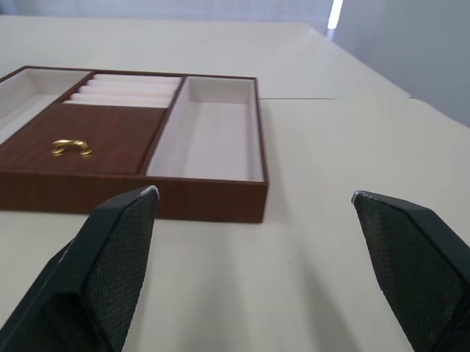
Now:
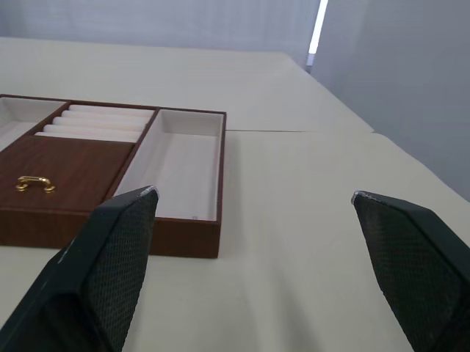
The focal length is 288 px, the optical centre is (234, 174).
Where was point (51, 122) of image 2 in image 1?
[78, 91]
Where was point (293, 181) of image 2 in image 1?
[332, 147]
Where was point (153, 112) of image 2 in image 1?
[180, 79]
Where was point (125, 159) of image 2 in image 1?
[159, 123]
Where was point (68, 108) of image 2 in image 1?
[93, 78]
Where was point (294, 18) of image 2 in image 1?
out of view
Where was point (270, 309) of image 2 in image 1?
[325, 273]
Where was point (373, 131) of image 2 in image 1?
[409, 97]
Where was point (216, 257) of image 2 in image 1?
[262, 221]
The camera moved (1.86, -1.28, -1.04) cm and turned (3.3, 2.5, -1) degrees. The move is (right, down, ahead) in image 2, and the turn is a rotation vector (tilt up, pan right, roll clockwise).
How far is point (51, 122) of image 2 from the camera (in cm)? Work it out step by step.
Match in image 1: (78, 91)
Lens distortion: small
With the camera's turn undone = (78, 91) rotated by (-3.3, -2.5, 1) degrees = (65, 104)
Parallax in y = 104 − 122 = -18 px
Pixels from centre = 104 − 174 = -70 px
Depth = (focal length × move down − pixels from centre × move ahead) / parallax = (288 × (-1.28) − (-70) × (-1.04)) / (-18) = (-368.64 − 72.8) / (-18) = -441.44 / (-18) = 24.5 cm
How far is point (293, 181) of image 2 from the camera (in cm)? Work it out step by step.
Match in image 1: (332, 147)
Lens distortion: small
With the camera's turn undone = (332, 147) rotated by (-3.3, -2.5, 1) degrees = (318, 165)
Parallax in x = 318 − 293 = 25 px
Pixels from centre = 318 − 234 = 84 px
Depth = (focal length × move right − pixels from centre × move ahead) / parallax = (288 × 1.86 − 84 × (-1.04)) / 25 = (535.68 − (-87.36)) / 25 = 623.04 / 25 = 24.9 cm
